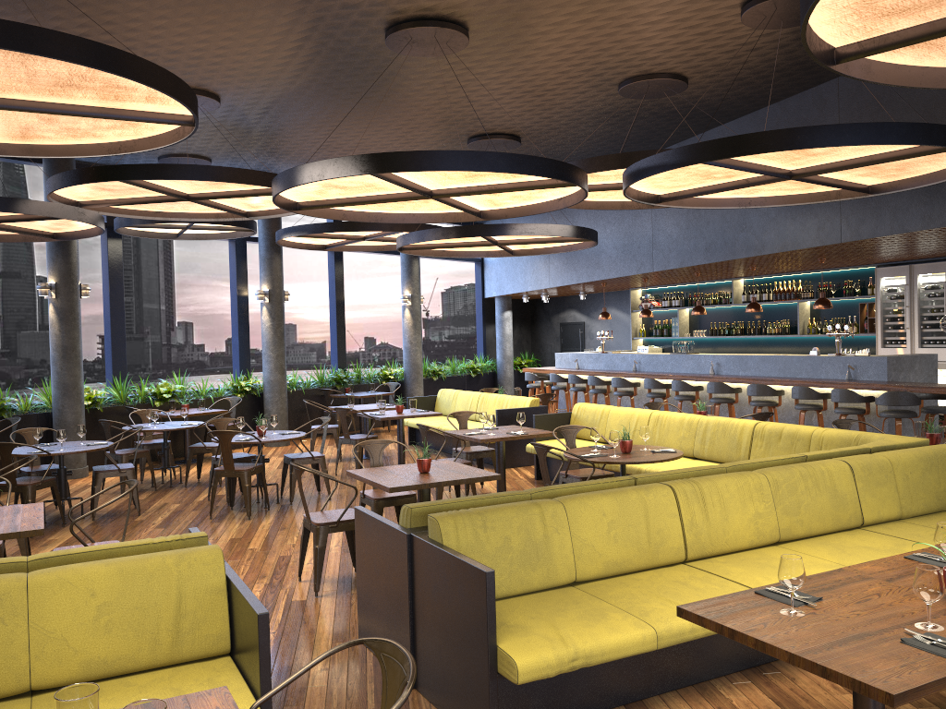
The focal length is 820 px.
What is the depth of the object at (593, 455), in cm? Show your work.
Endpoints: (578, 455), (603, 454)
Actual size ≈ 21.6 cm
Size in pixels = sqrt((603 - 578)^2 + (455 - 454)^2) = 25 px
Depth = focal length * actual size / size in pixels = 820 * 21.6 / 25 = 708.5 cm
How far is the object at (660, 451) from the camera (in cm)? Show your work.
Endpoints: (646, 450), (675, 449)
Actual size ≈ 24.5 cm
Size in pixels = sqrt((675 - 646)^2 + (450 - 449)^2) = 29 px
Depth = focal length * actual size / size in pixels = 820 * 24.5 / 29 = 692.8 cm
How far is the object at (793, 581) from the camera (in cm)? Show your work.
Endpoints: (791, 554), (791, 616)
Actual size ≈ 22.6 cm
Size in pixels = 616 - 554 = 62 px
Depth = focal length * actual size / size in pixels = 820 * 22.6 / 62 = 298.9 cm
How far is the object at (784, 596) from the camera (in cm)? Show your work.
Endpoints: (755, 589), (815, 605)
Actual size ≈ 23.8 cm
Size in pixels = sqrt((815 - 755)^2 + (605 - 589)^2) = 62 px
Depth = focal length * actual size / size in pixels = 820 * 23.8 / 62 = 314.8 cm
